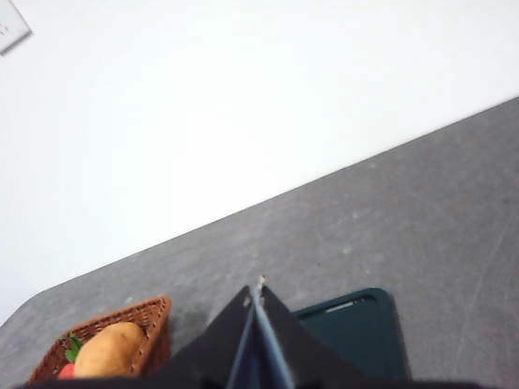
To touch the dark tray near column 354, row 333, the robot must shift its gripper 9.9 centimeters right, 18.6 centimeters down and 23.0 centimeters forward.
